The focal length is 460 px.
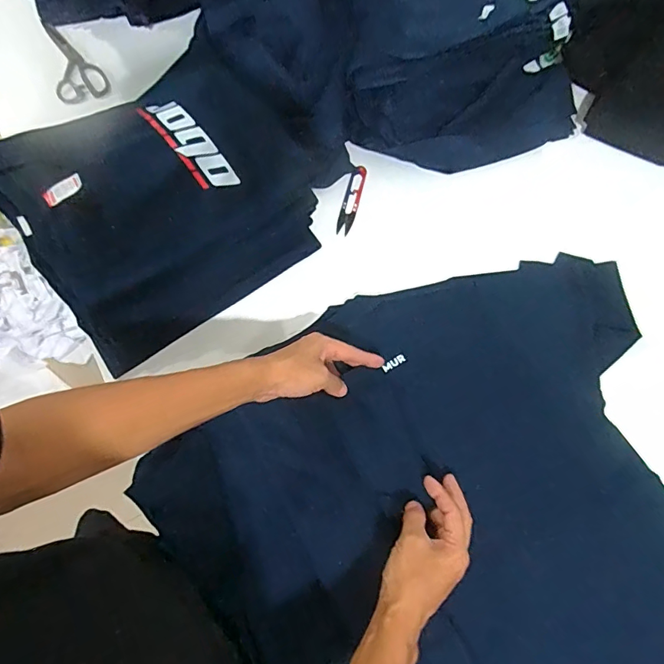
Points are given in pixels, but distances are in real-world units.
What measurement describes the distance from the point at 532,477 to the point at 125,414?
49.6 centimetres

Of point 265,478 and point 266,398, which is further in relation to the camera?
point 265,478

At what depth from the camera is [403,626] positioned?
0.415 metres

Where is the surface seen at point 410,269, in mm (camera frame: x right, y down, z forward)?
(117, -92, 689)

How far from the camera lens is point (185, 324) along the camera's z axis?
0.646 m

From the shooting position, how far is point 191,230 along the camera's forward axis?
1.961 feet

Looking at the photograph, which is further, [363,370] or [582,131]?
[582,131]

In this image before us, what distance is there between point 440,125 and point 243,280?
38.8 centimetres

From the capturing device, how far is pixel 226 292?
64.8 centimetres

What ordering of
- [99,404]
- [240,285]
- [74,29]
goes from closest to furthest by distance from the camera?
[99,404] → [240,285] → [74,29]

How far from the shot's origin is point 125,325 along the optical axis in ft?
2.017

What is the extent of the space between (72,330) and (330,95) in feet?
4.380

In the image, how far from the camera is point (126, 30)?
35.14 inches

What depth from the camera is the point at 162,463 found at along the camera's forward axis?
22.56 inches

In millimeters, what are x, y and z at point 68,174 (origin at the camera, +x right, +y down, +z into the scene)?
(-318, -190, 570)

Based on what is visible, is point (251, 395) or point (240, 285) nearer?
point (251, 395)

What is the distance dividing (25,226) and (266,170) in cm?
29.9

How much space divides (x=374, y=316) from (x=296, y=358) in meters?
0.158

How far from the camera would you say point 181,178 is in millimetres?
587

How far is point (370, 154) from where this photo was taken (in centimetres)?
72.5

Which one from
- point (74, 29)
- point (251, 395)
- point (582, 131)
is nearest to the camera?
point (251, 395)

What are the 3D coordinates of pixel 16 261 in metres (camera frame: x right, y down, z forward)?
(-1.153, -0.256, 1.720)

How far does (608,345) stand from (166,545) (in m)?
0.600
